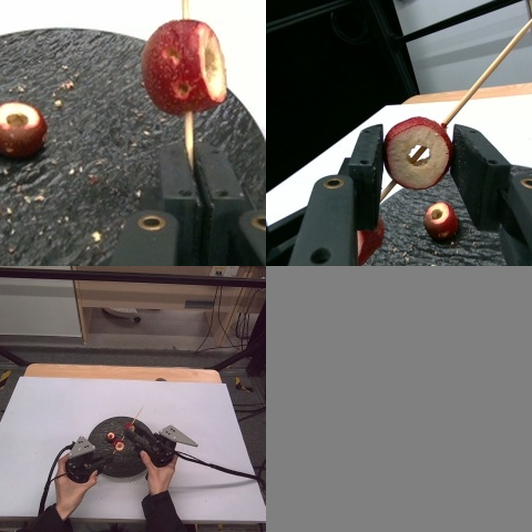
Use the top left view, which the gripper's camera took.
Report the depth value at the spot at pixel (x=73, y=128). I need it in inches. Around 8.0 inches
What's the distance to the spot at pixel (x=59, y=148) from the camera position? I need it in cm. Around 19.1 centimetres
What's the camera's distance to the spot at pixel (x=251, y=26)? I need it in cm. Around 36.5 centimetres
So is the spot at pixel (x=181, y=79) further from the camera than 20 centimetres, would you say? No
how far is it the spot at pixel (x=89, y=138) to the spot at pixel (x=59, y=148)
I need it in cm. Around 1.8 centimetres
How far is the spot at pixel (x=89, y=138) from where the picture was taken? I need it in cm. Around 20.0 centimetres
